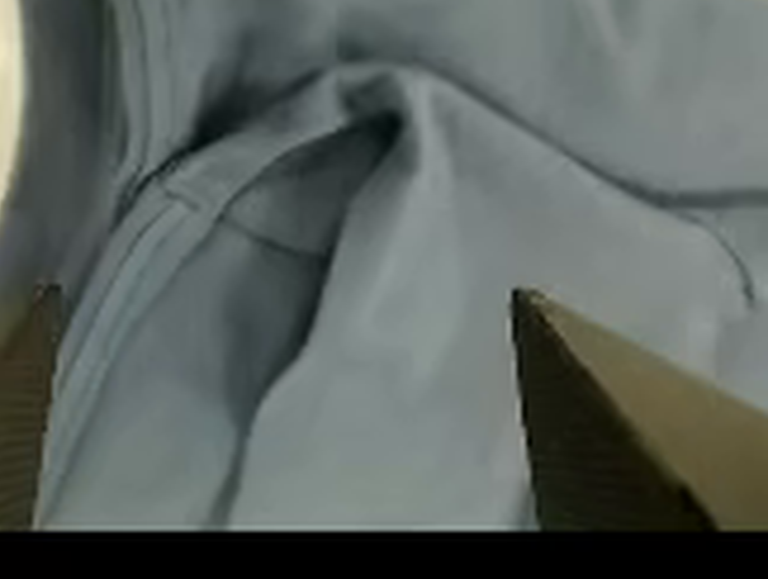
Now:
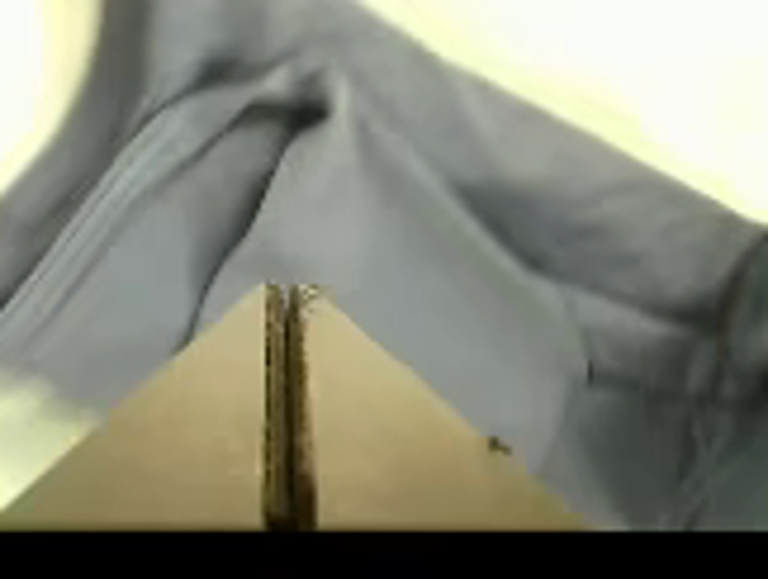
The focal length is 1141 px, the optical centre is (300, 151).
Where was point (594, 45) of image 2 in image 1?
out of view
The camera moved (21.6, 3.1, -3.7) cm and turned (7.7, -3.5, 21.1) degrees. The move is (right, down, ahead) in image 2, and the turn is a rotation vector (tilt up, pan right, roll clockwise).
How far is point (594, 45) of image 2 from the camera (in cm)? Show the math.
Same point in image 1: out of view, so can't triangulate
Depth ≈ 50.4 cm
